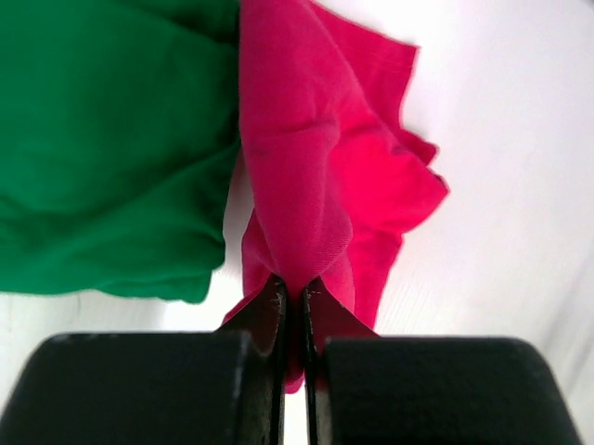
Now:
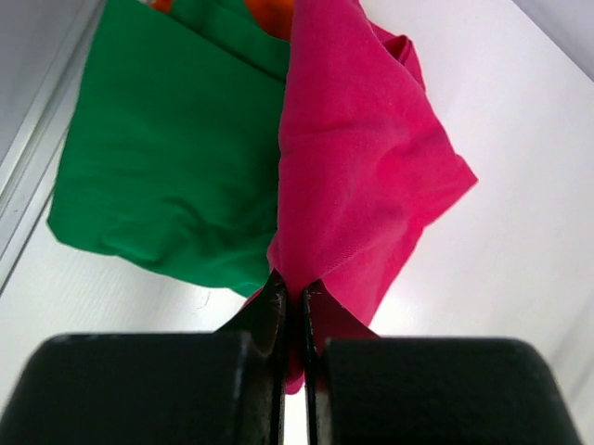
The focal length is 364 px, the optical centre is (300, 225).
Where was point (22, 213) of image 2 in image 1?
out of view
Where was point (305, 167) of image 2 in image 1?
moved
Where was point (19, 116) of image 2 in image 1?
out of view
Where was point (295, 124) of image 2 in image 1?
moved
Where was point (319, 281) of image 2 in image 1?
on the gripper
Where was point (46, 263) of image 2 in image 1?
out of view
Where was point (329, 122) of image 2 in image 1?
moved
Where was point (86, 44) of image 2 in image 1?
out of view
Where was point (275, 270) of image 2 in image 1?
on the gripper
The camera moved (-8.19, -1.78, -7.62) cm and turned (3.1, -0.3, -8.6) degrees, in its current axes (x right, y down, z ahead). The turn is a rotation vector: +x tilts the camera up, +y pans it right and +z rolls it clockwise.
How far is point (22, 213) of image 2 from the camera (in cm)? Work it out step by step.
Same point in image 1: out of view, so can't triangulate
Estimated depth: about 28.4 cm
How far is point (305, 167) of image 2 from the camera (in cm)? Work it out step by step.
Same point in image 1: it moved, so can't triangulate
Estimated depth: about 15.9 cm
